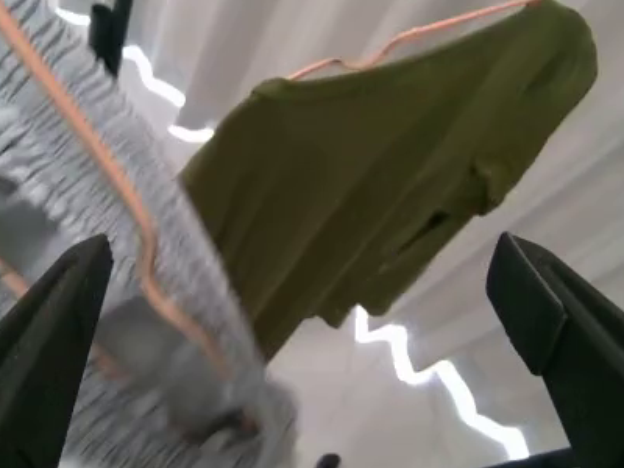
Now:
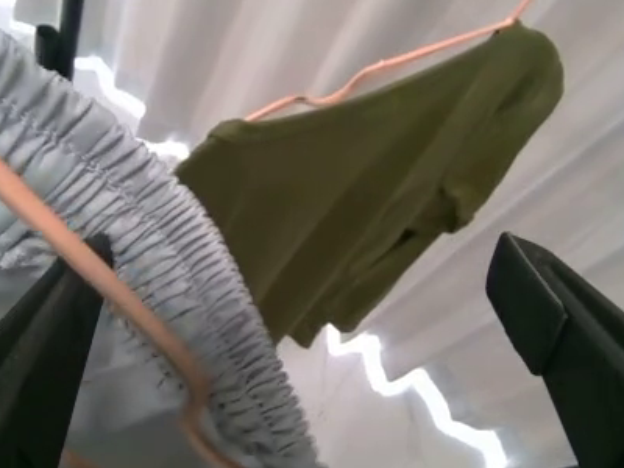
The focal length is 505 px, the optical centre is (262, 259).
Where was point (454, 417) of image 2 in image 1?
[479, 410]
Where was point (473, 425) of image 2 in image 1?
[497, 419]
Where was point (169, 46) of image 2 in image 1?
[210, 34]
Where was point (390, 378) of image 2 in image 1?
[416, 368]
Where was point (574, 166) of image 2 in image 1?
[611, 159]
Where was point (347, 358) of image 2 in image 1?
[374, 345]
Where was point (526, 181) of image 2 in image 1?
[560, 174]
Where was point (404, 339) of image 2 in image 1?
[433, 329]
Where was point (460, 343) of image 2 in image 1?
[488, 337]
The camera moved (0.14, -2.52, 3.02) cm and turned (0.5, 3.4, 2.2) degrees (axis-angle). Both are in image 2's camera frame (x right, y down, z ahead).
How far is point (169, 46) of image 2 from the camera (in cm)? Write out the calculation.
In image 1: (210, 34)
Lens distortion: small
With the camera's turn undone = (210, 34) rotated by (-0.5, -3.4, -2.2) degrees = (171, 40)
Disparity in y = 40 − 46 = -6 px, too small to triangulate
Estimated depth ≈ 127.1 cm
